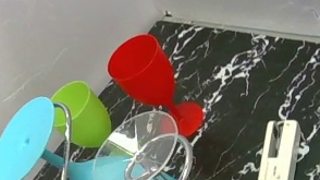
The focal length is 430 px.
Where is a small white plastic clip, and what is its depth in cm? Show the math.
Location: (280, 156)
Edge pixels: (262, 155), (296, 160)
Size in the image = sqrt((296 - 262)^2 + (160 - 155)^2) = 34 px
Real size ≈ 4.2 cm
Depth = focal length * real size / size in the image = 430 * 4.2 / 34 = 53.1 cm
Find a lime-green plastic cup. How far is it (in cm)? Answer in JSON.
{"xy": [84, 109], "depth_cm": 60.9}
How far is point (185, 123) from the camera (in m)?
0.70
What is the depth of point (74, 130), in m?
0.62
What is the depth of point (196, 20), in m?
0.85
